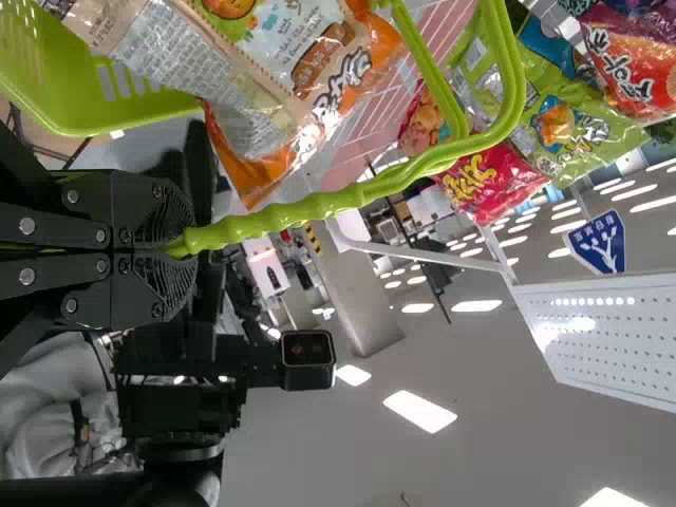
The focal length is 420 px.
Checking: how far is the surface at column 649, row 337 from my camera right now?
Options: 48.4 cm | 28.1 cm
48.4 cm

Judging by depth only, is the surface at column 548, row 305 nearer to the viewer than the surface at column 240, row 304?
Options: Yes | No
Yes

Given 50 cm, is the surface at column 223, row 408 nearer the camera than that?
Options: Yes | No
Yes

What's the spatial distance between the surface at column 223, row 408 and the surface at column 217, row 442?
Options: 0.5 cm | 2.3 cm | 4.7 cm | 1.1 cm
4.7 cm

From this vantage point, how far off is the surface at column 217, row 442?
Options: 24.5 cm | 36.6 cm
36.6 cm

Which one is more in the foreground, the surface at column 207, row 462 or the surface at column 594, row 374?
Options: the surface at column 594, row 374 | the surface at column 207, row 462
the surface at column 207, row 462

